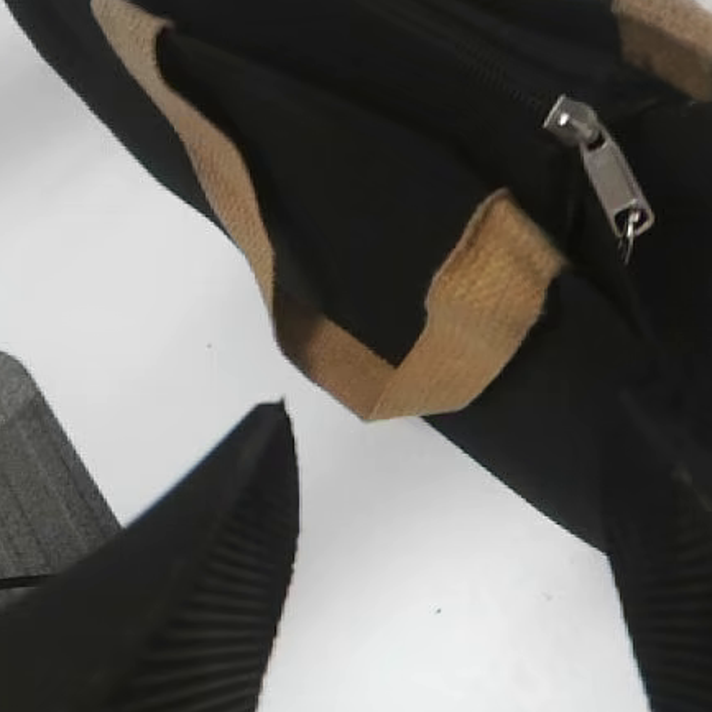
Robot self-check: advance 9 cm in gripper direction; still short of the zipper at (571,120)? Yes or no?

no

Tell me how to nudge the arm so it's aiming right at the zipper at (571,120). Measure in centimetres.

right: 2.6 cm, up: 3.8 cm

